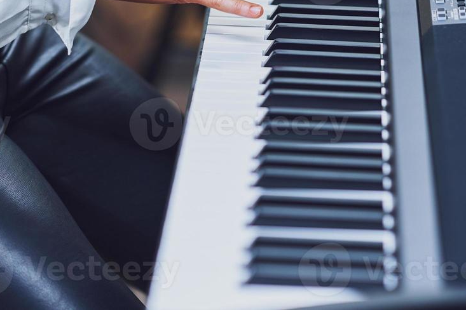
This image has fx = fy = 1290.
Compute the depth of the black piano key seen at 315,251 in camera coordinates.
roughly 36in

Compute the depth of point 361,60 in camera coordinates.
roughly 43in

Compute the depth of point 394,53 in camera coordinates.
roughly 42in

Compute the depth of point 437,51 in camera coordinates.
roughly 42in

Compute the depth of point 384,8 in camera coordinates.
roughly 45in

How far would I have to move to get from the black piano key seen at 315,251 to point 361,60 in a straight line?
roughly 9in

